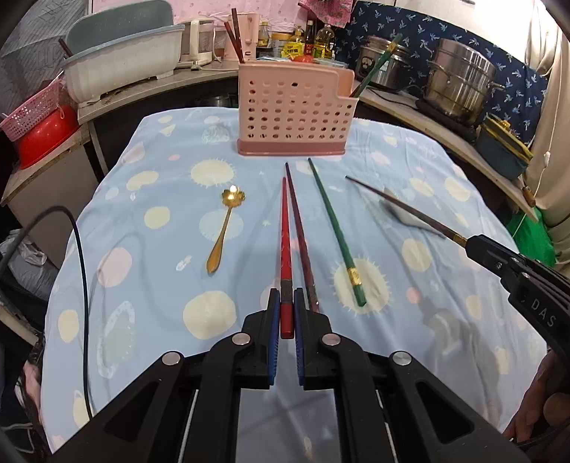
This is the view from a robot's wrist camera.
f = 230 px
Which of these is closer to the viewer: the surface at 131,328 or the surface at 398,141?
surface at 131,328
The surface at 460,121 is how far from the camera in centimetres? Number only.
61.3
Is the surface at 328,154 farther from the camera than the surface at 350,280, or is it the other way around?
surface at 328,154
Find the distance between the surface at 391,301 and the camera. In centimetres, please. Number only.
20.1
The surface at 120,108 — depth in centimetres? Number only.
43.9
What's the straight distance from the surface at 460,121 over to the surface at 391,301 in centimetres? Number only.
86.5
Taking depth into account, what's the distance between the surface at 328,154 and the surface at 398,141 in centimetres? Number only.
19.3
